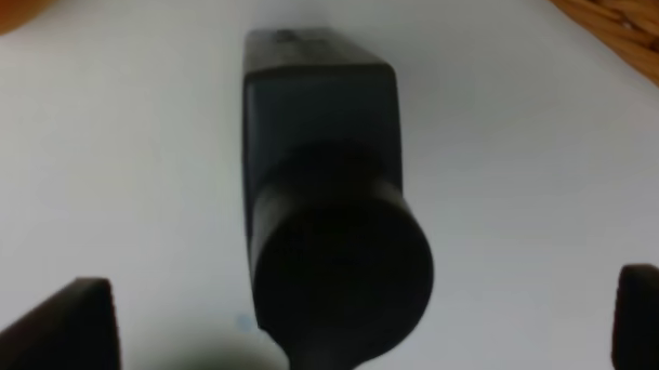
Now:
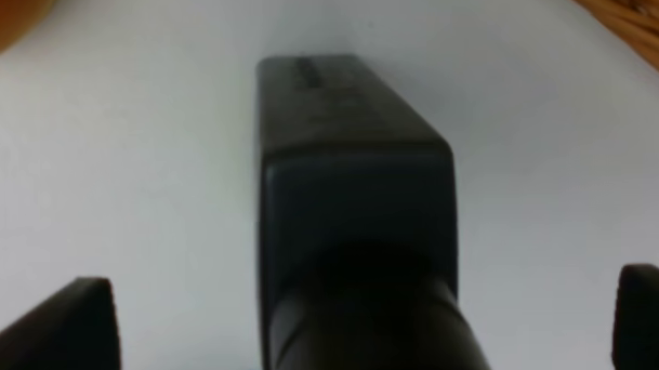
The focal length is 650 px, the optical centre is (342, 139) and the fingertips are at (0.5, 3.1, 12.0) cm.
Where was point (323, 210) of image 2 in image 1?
[293, 118]
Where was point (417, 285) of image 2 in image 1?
[367, 177]
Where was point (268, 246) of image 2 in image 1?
[249, 147]
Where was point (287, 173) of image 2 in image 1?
[264, 89]
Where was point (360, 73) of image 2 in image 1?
[334, 37]
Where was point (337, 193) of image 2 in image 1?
[304, 104]
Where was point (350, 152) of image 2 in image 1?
[313, 72]
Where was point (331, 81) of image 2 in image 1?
[306, 40]
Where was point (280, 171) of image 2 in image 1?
[258, 87]
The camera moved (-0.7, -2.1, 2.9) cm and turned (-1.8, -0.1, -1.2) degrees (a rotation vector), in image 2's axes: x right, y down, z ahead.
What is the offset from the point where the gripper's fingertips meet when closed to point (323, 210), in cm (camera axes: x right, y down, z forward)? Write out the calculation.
In image 1: (293, 118)
Lens distortion: small
Corrected for the turn = (293, 118) rotated by (1.8, 0.1, 1.2) degrees = (295, 97)
Shift in y = 97 - 210 = -113 px
Pixels from centre = 97 - 139 = -42 px
Depth = (focal length * move down - pixels from centre * move ahead) / shift = (650 * (-2.1) - (-42) * 2.9) / (-113) = (-1365 - (-121.8)) / (-113) = -1243.2 / (-113) = 11.0 cm
Right of the camera = (x - centre x) * depth / focal length = (323 - 342) * 11.0 / 650 = -0.3 cm
Down from the camera = (y - centre y) * depth / focal length = (210 - 139) * 11.0 / 650 = 1.2 cm
From the fingertips = (right, down, depth) - fingertips = (-0.3, 1.2, 11.0) - (0.5, 3.1, 12.0) = (-0.8, -1.9, -1.0) cm
If I closed now, would that point be between the fingertips? no
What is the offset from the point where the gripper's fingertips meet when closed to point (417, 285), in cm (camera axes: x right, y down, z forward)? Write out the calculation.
In image 1: (367, 177)
Lens distortion: small
Corrected for the turn = (367, 177) rotated by (1.8, 0.1, 1.2) degrees = (368, 157)
Shift in y = 157 - 285 = -128 px
Pixels from centre = 157 - 139 = 18 px
Depth = (focal length * move down - pixels from centre * move ahead) / shift = (650 * (-2.1) - 18 * 2.9) / (-128) = (-1365 - 52.2) / (-128) = -1417.2 / (-128) = 11.1 cm
Right of the camera = (x - centre x) * depth / focal length = (417 - 342) * 11.1 / 650 = 1.3 cm
Down from the camera = (y - centre y) * depth / focal length = (285 - 139) * 11.1 / 650 = 2.5 cm
From the fingertips = (right, down, depth) - fingertips = (1.3, 2.5, 11.1) - (0.5, 3.1, 12.0) = (0.8, -0.6, -0.9) cm
If I closed now, would that point be between the fingertips? yes
